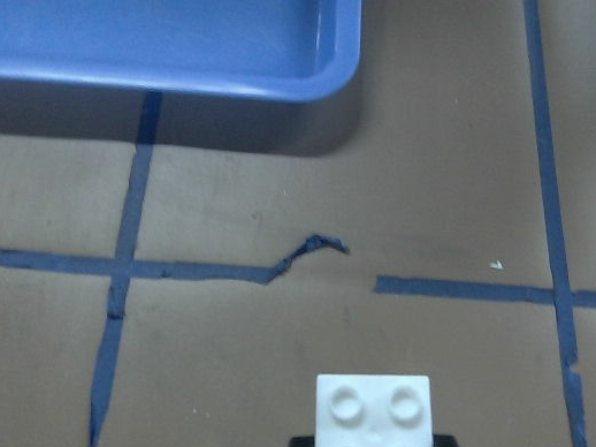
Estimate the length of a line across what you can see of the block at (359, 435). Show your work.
True size ≈ 3.2 cm
Endpoints: (315, 435), (432, 435)
Apparent size = 432 - 315 = 117 px
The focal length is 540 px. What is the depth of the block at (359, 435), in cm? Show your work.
Distance = focal length * true size / apparent size = 540 * 3.2 / 117 = 14.8 cm
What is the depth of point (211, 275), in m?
0.28
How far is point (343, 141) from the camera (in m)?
0.32
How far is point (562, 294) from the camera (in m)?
0.30
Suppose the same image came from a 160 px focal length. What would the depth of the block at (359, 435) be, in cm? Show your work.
Distance = focal length * true size / apparent size = 160 * 3.2 / 117 = 4.4 cm
